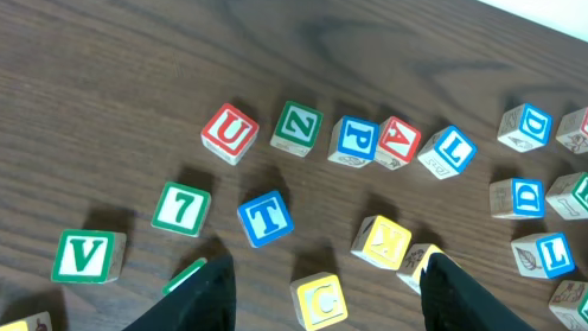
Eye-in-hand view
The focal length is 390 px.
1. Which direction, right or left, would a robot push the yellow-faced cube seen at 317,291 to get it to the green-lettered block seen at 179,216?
Left
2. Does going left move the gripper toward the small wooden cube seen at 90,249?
Yes
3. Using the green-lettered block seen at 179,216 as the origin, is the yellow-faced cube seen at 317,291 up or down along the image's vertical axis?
Down
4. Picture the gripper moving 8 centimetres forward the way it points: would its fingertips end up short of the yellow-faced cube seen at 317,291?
Yes
